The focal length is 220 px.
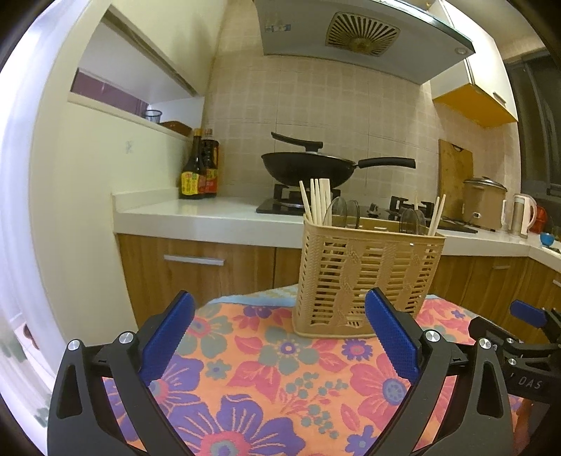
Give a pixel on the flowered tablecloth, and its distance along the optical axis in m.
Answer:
[263, 368], 0.194 m

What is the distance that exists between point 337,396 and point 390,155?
1067mm

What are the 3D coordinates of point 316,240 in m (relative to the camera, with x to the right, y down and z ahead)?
(0.037, 0.007, 0.218)

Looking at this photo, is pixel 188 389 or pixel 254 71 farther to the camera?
pixel 254 71

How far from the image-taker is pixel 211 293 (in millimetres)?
459

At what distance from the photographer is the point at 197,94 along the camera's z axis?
2.680 ft

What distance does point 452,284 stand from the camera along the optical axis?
0.46 meters

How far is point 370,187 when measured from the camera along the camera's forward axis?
3.190 feet

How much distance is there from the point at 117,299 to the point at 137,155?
389mm

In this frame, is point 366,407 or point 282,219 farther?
point 282,219

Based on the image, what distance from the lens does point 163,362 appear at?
67mm

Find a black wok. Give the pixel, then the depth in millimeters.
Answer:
[309,168], 586 millimeters

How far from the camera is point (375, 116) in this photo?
0.89m

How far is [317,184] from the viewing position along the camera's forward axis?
0.28 meters

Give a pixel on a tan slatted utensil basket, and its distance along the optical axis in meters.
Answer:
(365, 277), 0.226 meters

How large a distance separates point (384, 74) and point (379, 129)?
0.35 meters

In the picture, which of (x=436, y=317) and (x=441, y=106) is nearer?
(x=436, y=317)

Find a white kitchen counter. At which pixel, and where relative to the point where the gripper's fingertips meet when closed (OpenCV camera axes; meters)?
(210,218), offset (-0.135, -0.064, 0.274)

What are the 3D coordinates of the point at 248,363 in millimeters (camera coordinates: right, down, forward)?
(-35, 140, 198)

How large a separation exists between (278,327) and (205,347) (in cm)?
10.0

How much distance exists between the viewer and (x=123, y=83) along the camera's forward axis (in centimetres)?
54.1
